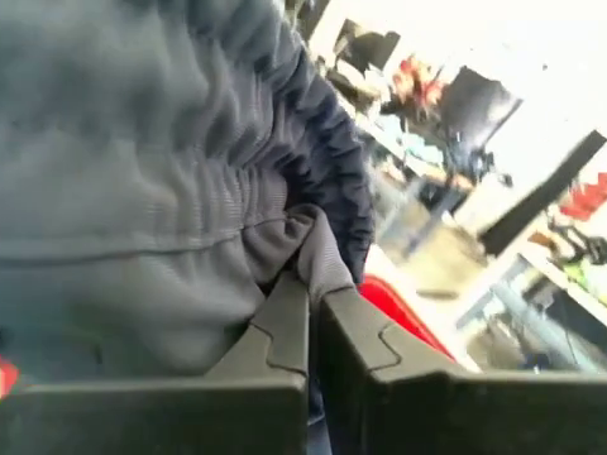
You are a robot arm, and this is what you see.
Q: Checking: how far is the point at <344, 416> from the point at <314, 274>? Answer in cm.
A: 3.6
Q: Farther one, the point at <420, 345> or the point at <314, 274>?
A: point at <314, 274>
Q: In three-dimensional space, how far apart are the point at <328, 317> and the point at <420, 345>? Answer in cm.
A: 1.9
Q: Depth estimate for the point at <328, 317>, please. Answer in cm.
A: 8.0
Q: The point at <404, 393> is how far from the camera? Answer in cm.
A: 5.0
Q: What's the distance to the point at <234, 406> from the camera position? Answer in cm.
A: 3.3
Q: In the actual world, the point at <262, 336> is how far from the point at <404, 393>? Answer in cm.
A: 2.6
